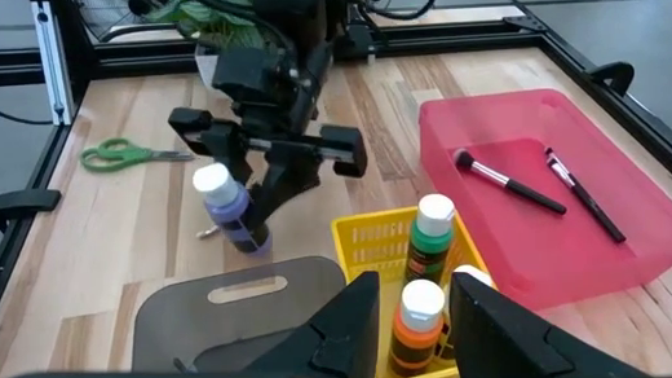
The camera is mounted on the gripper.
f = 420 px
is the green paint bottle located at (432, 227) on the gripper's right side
Yes.
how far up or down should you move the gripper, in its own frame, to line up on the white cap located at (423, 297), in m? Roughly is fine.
Down: 0.09 m.
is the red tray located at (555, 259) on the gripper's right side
Yes.
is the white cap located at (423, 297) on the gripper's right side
Yes.
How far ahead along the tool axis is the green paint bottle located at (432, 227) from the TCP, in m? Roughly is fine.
Roughly 0.20 m.
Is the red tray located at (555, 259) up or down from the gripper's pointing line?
Down.
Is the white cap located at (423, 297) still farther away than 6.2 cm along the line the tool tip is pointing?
Yes.
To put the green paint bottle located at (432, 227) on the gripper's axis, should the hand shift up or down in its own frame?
Down.
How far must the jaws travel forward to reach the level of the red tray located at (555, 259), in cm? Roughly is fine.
Roughly 28 cm.
